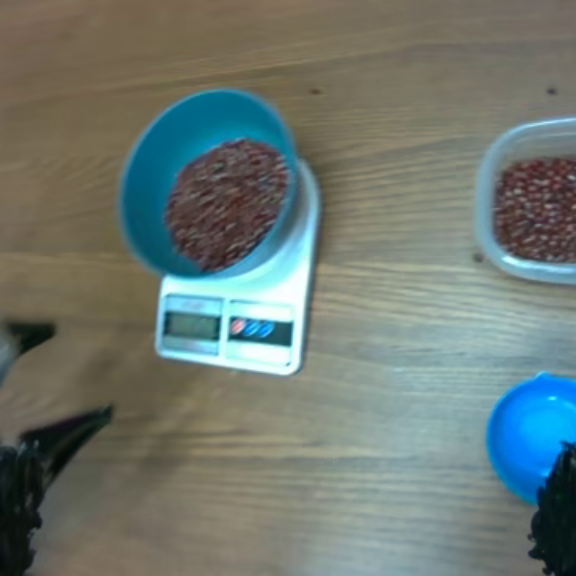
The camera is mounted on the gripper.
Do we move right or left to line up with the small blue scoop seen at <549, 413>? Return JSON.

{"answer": "right"}

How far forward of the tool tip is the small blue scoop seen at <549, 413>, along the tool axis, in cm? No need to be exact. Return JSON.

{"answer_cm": 24}

